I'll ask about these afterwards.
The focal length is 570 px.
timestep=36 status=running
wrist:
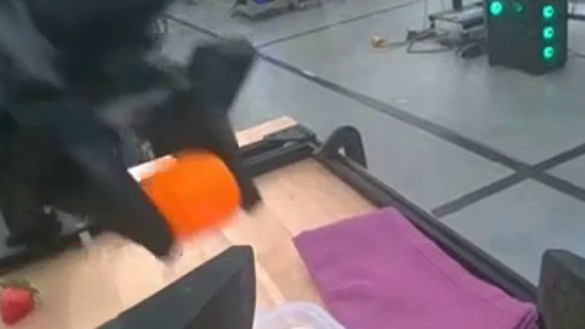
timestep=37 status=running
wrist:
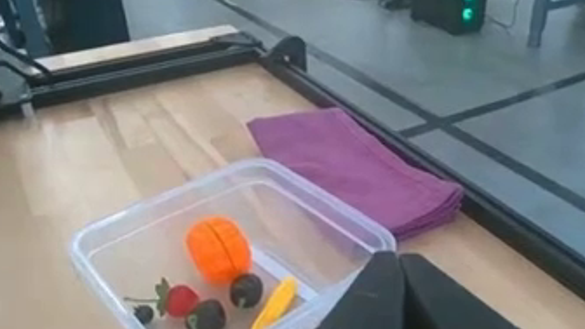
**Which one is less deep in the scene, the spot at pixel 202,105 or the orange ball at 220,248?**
The orange ball at 220,248.

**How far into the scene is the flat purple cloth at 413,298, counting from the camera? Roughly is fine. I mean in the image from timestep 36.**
0.5 m.

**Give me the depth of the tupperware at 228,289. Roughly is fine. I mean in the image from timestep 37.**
0.4 m.

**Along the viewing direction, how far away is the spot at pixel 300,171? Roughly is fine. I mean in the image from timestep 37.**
0.6 m.

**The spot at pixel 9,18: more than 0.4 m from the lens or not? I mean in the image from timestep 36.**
No.

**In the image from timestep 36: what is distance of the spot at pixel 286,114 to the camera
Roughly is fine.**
3.6 m.

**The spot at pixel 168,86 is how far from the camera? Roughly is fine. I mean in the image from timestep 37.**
0.8 m.

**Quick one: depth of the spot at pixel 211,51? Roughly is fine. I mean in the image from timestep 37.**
0.9 m.

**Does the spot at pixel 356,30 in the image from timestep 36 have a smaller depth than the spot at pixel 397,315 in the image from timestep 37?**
No.

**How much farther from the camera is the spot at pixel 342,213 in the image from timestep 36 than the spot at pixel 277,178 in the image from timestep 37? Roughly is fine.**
0.2 m.

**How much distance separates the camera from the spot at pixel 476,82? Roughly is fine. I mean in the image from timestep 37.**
2.9 m.

